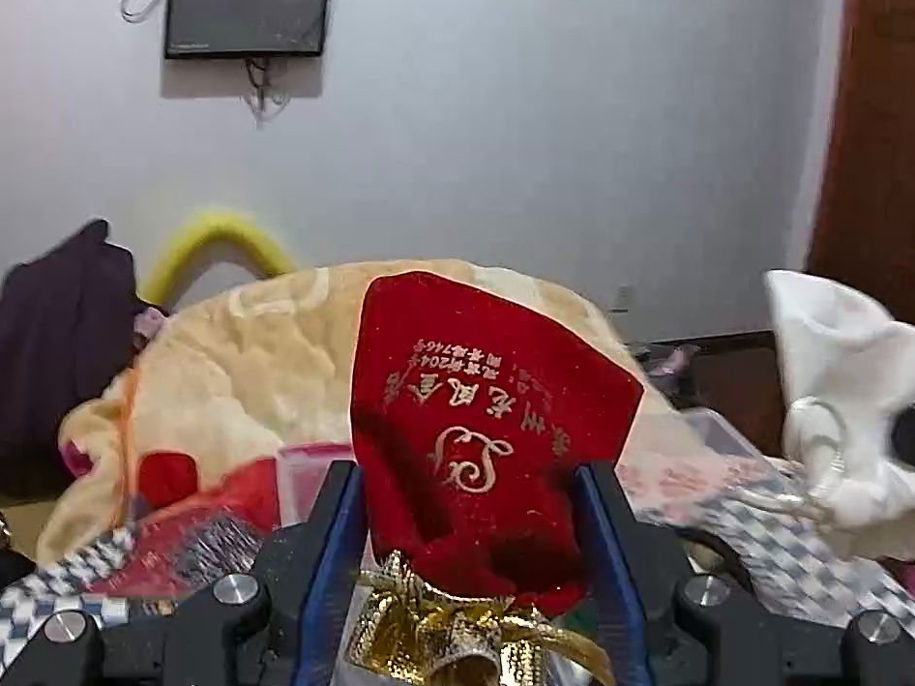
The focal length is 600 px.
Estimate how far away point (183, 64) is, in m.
1.246
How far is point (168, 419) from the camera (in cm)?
61.8
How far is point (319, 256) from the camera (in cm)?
158.3
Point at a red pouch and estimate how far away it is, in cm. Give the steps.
Location: (475, 402)
Edges: (434, 584), (515, 303)
Size in pixels = sqrt((515 - 434)**2 + (584 - 303)**2) = 292 px
Physical size ~ 6.1 cm
Depth = focal length * physical size / size in pixels = 600 * 6.1 / 292 = 12.5 cm
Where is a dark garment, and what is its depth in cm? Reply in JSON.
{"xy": [56, 337], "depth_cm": 66.5}
